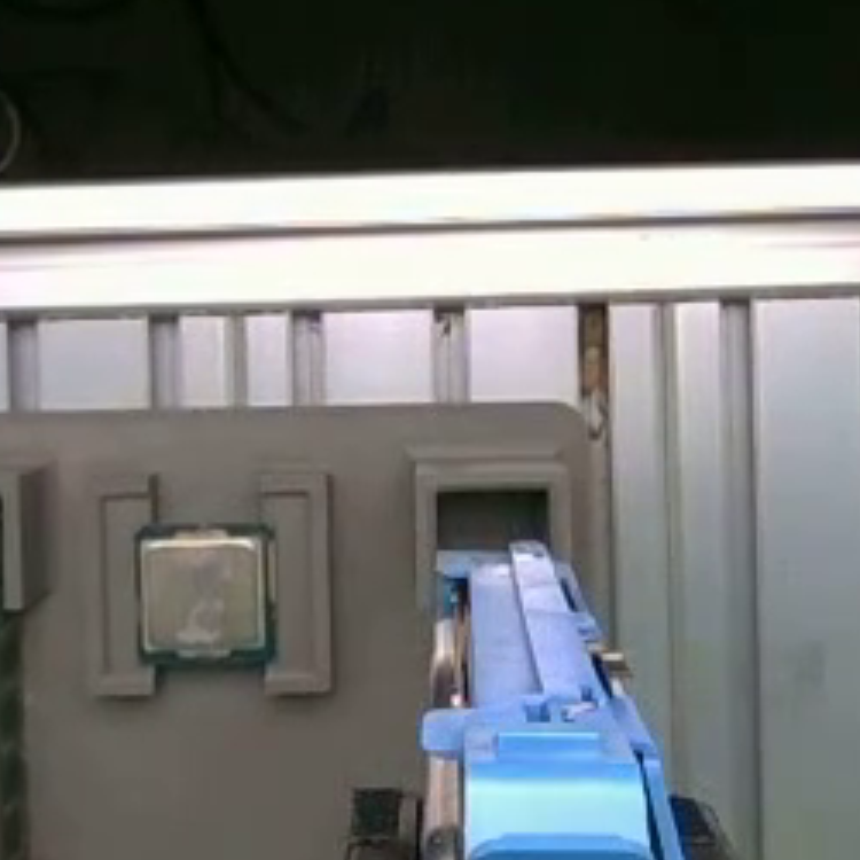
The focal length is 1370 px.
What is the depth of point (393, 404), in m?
0.376
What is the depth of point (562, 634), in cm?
18.3
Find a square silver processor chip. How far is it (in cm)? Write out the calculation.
Position in the image: (204, 576)
Endpoints: (204, 528), (204, 662)
Apparent size = 662 − 528 = 134 px
Real size ≈ 3.6 cm
Depth = focal length × real size / apparent size = 1370 × 3.6 / 134 = 36.8 cm
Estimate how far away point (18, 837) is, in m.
0.368
